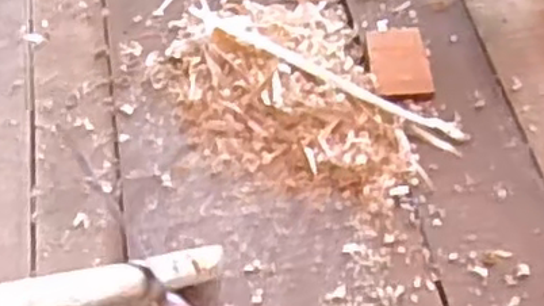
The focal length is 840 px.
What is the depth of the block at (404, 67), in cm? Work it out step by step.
Endpoints: (399, 27), (399, 99)
True size ≈ 5.5 cm
Apparent size = 99 - 27 = 72 px
Depth = focal length × true size / apparent size = 840 × 5.5 / 72 = 64.2 cm
